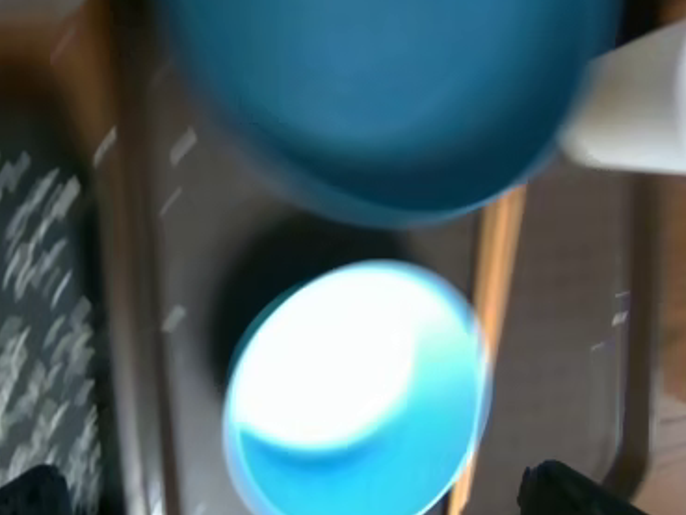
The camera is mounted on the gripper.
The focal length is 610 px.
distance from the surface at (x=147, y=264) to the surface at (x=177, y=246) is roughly 1.5 centimetres
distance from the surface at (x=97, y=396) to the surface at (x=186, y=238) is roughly 7.8 centimetres
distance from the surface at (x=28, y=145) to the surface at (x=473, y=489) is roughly 28.7 centimetres
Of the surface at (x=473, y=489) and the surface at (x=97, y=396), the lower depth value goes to the surface at (x=97, y=396).
